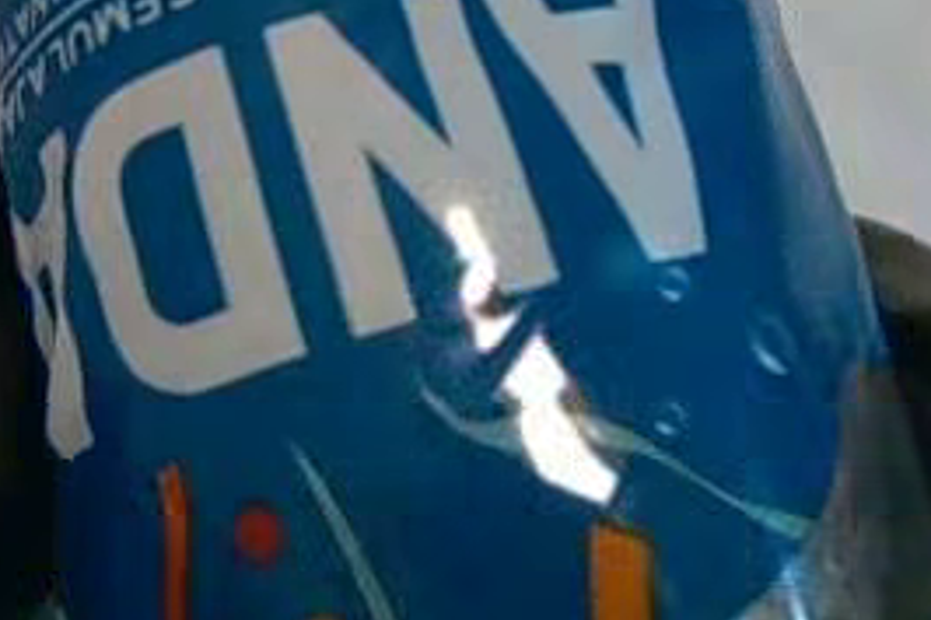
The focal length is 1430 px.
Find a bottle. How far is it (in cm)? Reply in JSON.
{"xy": [442, 260], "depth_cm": 6.5}
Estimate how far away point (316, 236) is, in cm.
6.6
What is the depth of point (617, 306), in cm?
6.5
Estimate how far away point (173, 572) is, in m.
0.066
